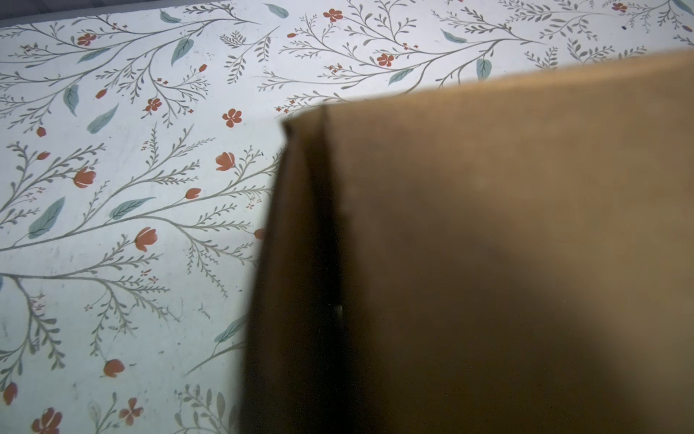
Question: Report the depth value at the surface at (72, 184). (Unit: centimetres) Just the number.
Answer: 18.3

Question: How far from the camera would you say the surface at (73, 187) is? (Unit: centimetres) Just the number.
Answer: 18.2

Question: Find the depth of the surface at (106, 181). (Unit: centimetres) Just the number.
Answer: 18.4

Question: Along the viewing direction, how far away is the surface at (228, 383)? (Unit: centimetres) Just the number.
Answer: 14.4

Question: Is distance camera to the surface at (149, 153) smaller than 50 cm? (Y/N)
Answer: Y.

Question: Give the depth of the surface at (367, 375) relative to the camera. (Unit: centimetres) Just the number.
Answer: 15.4

